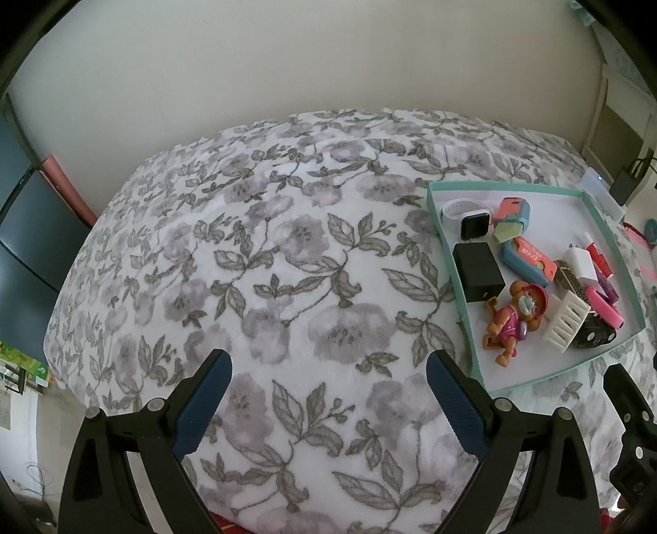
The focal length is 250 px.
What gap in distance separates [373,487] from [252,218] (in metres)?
0.34

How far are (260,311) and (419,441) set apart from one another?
7.68 inches

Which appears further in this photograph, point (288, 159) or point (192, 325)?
point (288, 159)

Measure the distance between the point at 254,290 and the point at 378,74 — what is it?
51.1 cm

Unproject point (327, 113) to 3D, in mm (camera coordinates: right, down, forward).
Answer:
(-1, -367, 462)

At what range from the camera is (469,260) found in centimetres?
20.5

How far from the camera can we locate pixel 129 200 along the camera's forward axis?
48.9cm

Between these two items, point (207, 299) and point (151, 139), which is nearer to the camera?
point (207, 299)

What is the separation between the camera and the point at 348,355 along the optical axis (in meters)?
0.22

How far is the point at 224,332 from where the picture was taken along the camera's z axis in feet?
0.81

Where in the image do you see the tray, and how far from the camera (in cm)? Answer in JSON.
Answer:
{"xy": [459, 296], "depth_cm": 20.0}

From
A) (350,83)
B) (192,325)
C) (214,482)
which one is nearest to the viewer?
(214,482)

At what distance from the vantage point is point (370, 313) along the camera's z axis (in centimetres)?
23.2

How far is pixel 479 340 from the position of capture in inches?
7.64

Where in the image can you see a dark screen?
(24,229)

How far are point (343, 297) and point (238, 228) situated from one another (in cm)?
17.9

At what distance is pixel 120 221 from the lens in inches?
17.56

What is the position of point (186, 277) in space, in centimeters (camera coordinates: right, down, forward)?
(-18.8, -0.6, 29.8)

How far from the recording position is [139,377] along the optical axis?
237mm
